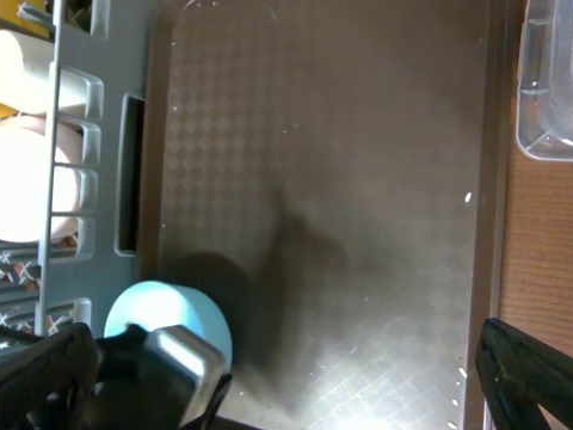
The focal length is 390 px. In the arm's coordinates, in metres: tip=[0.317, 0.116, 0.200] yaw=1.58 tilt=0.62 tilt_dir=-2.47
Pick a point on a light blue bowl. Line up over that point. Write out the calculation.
Light blue bowl: pixel (158, 305)
Going straight down, the gripper lands at: (394, 274)
Gap right in the picture: about -0.182 m
Gap up in the picture: about -0.030 m
Picture right, in the arm's axes = (cos(yaw), sin(yaw)) = (cos(1.58), sin(1.58)) = (-0.009, 1.000)
Picture up, in the arm's axes = (-sin(yaw), cos(yaw)) = (-1.000, -0.009)
Move = gap right * picture right + gap up * picture up = -0.182 * (-0.009, 1.000) + (-0.030) * (-1.000, -0.009) = (0.032, -0.182) m
Goal = tip + move = (0.317, 0.116) + (0.032, -0.182) = (0.349, -0.066) m
Distance to move = sqrt(0.032^2 + (-0.182)^2) = 0.185 m
Lined up before moving (within 0.02 m)? 0.185 >= 0.02, so no
